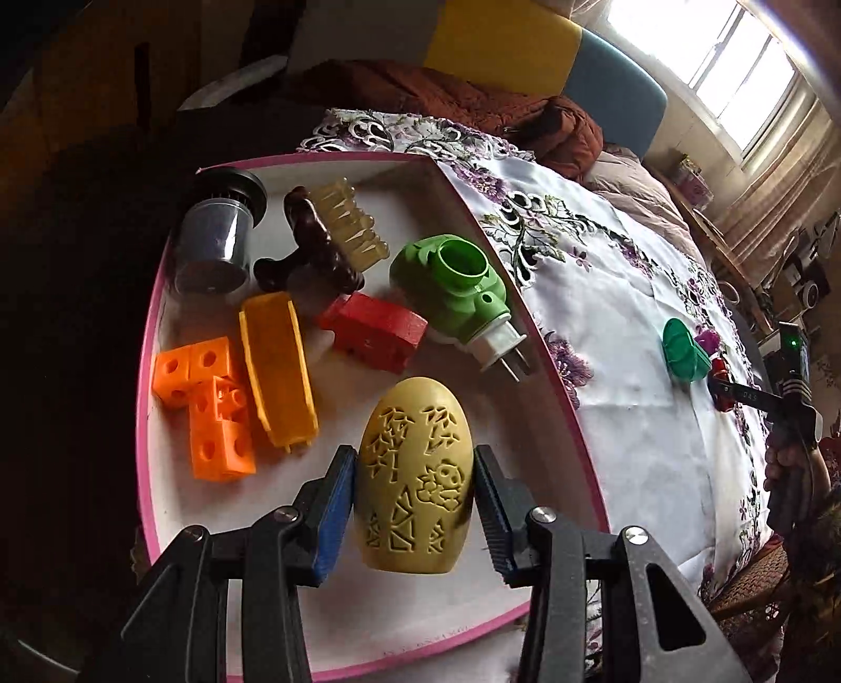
(1) Assuming the lens faces south, is the green plug-in seen at (458, 284) west or east of the dark jar seen at (217, 237)?
Solution: west
(2) Tap the dark jar seen at (217, 237) on its right side, camera view. Does the dark jar seen at (217, 237) end up farther or closer, relative to the green plug-in seen at (458, 284)?
Solution: farther
(3) With pixel rows counted downward from the top edge, which has the smaller row number, the tan carved egg seen at (412, 473) or the green plug-in seen at (458, 284)?
Solution: the green plug-in
